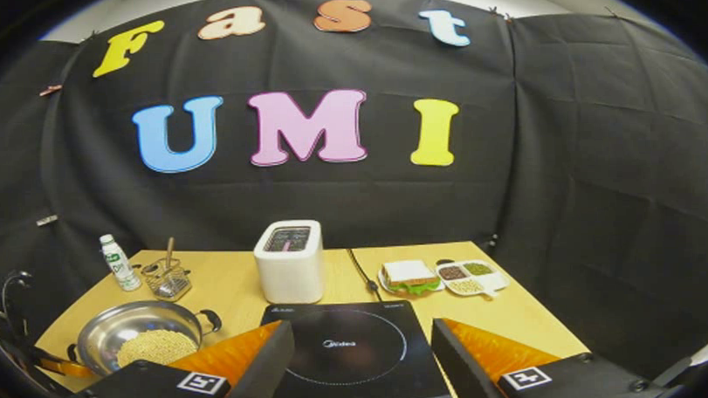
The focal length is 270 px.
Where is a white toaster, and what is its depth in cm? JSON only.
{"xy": [289, 256], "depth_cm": 46.2}
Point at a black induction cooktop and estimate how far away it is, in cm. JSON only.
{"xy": [362, 385], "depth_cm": 28.3}
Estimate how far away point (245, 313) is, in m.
0.50
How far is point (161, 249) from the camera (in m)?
0.81
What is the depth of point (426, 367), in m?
0.31
